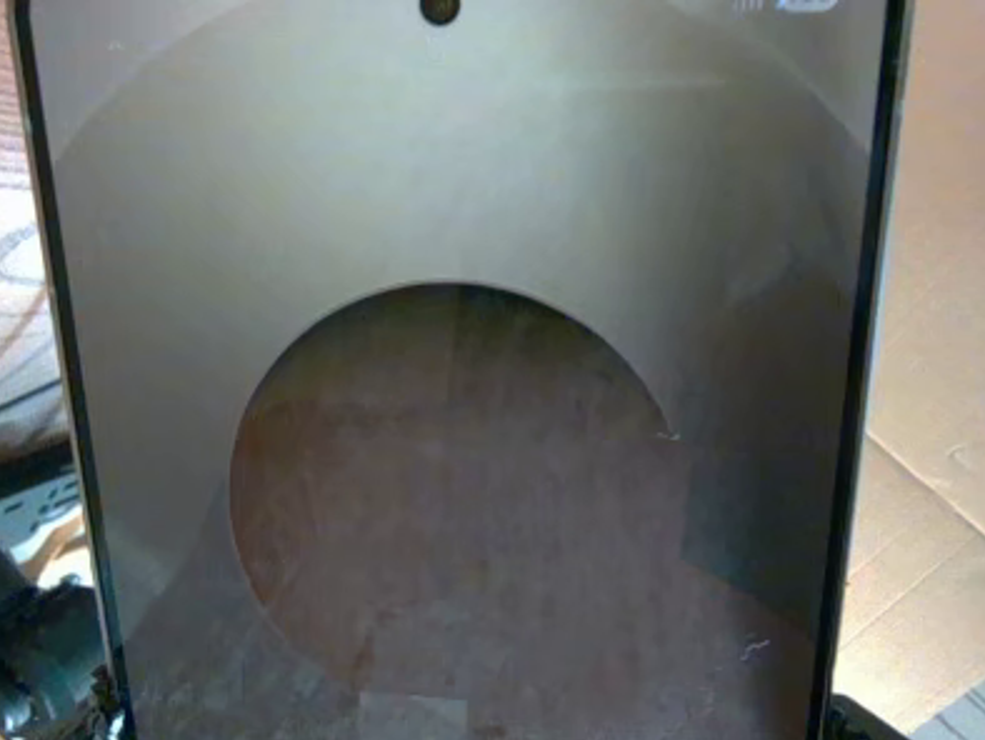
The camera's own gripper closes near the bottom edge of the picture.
distance from camera to the phone seen at column 461, row 236 in inches? Number only.
3.1
how much do we translate the arm in the plane normal to the approach direction to target the phone seen at column 461, row 236
Measure in inches.
left by 0.1, then up by 2.2
